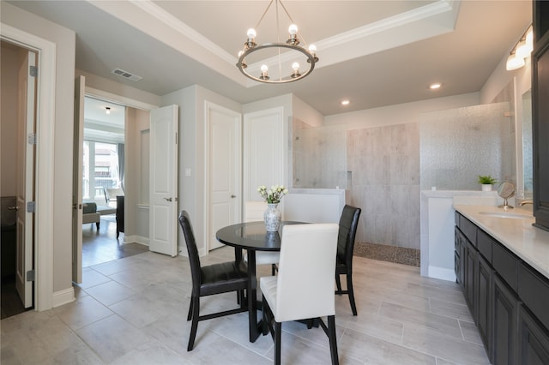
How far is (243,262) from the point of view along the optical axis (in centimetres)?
210

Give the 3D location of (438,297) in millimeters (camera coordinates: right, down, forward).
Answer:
(1673, 1175, 2357)

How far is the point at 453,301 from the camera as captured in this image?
228cm

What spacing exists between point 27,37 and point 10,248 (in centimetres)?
236

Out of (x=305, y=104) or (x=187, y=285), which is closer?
(x=187, y=285)

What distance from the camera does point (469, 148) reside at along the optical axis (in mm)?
2875

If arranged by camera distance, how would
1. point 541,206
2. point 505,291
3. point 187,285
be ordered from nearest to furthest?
point 505,291, point 541,206, point 187,285

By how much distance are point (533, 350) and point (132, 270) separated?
12.0ft

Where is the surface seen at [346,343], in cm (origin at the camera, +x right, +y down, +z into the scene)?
(52, 117, 169)

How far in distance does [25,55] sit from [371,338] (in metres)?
3.99

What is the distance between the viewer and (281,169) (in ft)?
13.4

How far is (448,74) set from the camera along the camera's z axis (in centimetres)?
326

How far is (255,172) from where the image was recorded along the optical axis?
4383 millimetres

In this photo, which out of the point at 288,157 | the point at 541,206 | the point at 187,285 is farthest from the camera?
the point at 288,157

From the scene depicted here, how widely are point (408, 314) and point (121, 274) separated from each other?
3.25m

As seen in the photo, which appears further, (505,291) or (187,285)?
(187,285)

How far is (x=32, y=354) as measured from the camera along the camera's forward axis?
1580 millimetres

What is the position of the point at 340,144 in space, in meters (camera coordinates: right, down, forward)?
(1.06, -0.62, 3.75)

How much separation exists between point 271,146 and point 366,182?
2059mm

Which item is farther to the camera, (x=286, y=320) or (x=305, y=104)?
(x=305, y=104)

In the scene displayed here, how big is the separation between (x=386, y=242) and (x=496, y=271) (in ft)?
10.9

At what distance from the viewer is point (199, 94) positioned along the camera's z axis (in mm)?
3666

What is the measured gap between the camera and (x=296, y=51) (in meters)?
3.18
